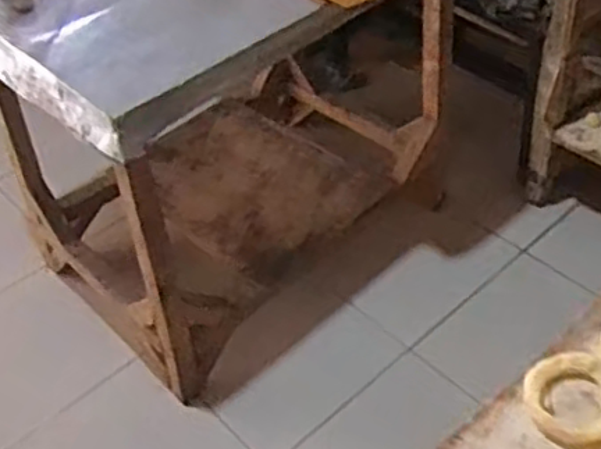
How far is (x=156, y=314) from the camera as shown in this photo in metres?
1.602

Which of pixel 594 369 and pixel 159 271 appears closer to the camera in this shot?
pixel 594 369

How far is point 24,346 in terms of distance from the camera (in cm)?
187.3

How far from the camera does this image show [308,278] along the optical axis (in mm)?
1843

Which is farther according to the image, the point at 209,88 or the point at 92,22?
the point at 92,22

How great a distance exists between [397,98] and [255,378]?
108.5 centimetres

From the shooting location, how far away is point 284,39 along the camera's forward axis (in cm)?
138.7

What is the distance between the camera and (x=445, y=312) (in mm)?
1903

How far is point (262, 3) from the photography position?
1667mm

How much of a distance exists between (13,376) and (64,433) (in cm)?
20.4

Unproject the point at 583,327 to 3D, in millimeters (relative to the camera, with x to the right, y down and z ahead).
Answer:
(213, 76, 633)

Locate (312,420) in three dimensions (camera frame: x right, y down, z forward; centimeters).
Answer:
(2.3, 40.3, 173.6)

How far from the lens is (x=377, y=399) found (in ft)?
5.862

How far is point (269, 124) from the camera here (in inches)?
84.94

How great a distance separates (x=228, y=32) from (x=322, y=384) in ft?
2.554

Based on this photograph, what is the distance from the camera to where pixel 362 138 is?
200.5 cm

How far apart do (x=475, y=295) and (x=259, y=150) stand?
0.652 m

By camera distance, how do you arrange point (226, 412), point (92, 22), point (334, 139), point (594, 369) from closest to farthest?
1. point (594, 369)
2. point (92, 22)
3. point (226, 412)
4. point (334, 139)

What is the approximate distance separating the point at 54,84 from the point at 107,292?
550mm

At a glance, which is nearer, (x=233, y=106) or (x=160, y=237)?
(x=160, y=237)

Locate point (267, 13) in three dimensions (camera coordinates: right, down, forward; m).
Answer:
(-0.068, -0.441, 1.663)

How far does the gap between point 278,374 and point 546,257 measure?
692mm

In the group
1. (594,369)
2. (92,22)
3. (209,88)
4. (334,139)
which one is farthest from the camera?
(334,139)
